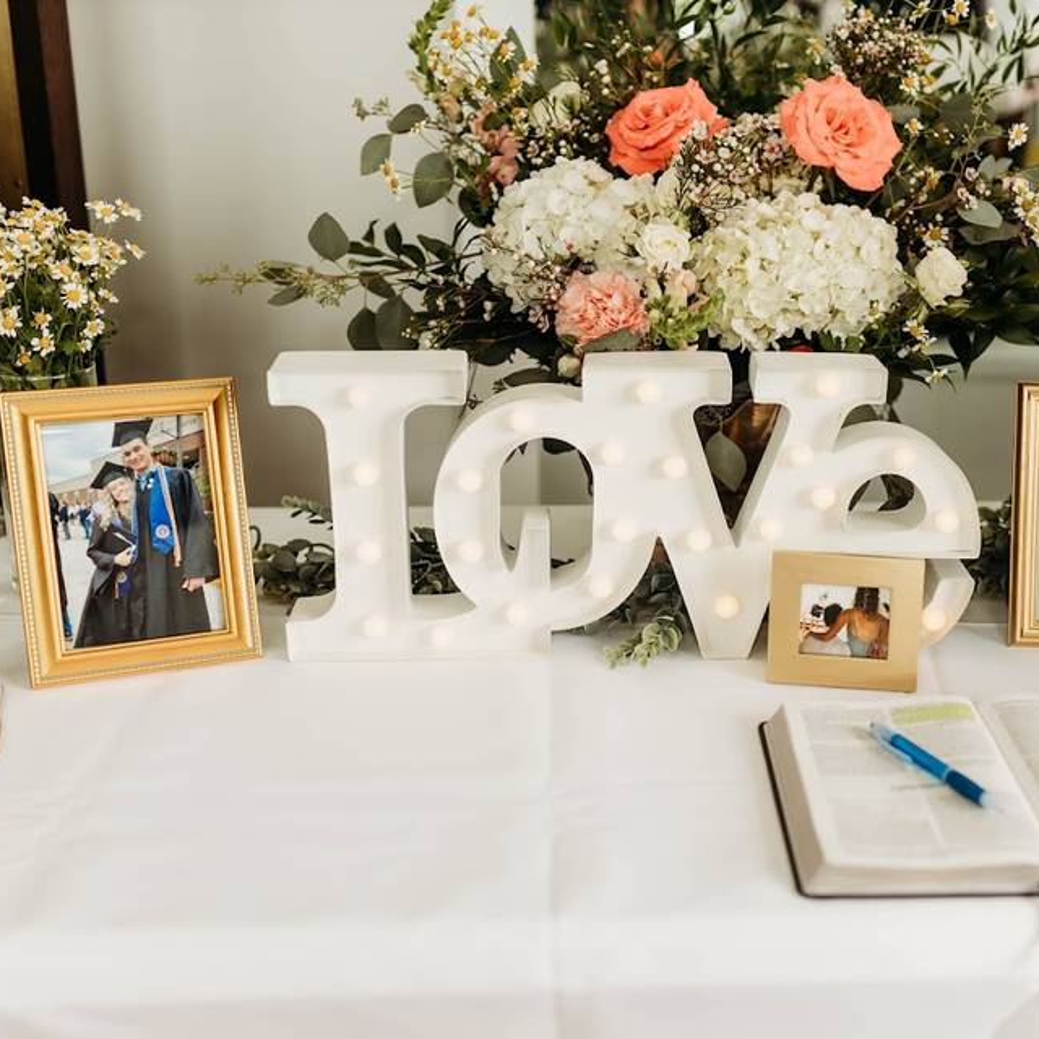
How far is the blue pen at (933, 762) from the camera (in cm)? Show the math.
Edge pixels: (870, 726), (985, 799)
Physical size across the view ≈ 10.1 cm
Apparent size = √((985 - 870)² + (799 - 726)²) = 136 px
Focal length ≈ 1260 px
Depth = focal length × physical size / apparent size = 1260 × 10.1 / 136 = 93.6 cm
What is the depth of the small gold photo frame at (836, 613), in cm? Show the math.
Edge pixels: (768, 621), (921, 621)
Physical size across the view ≈ 13.7 cm
Apparent size = 921 - 768 = 153 px
Depth = focal length × physical size / apparent size = 1260 × 13.7 / 153 = 112.8 cm
